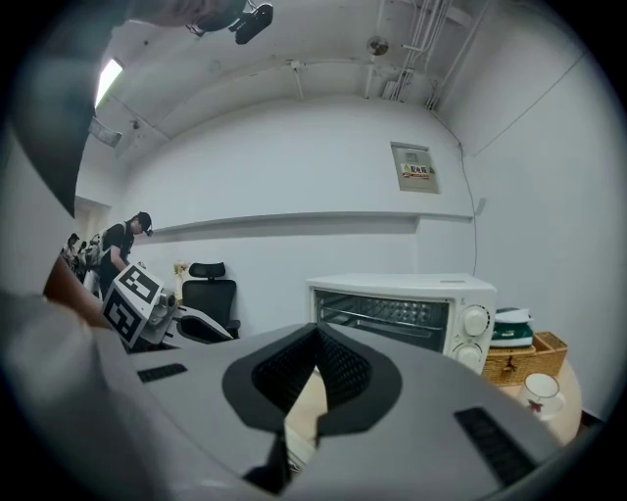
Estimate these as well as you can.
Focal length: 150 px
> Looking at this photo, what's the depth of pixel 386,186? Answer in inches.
45.8 inches
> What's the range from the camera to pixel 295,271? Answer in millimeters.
1309 millimeters
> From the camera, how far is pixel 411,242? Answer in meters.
1.244 meters
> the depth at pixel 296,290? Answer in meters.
1.297 meters
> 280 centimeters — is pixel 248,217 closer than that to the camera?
yes
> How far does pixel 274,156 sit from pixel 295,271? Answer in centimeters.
113.6 centimeters
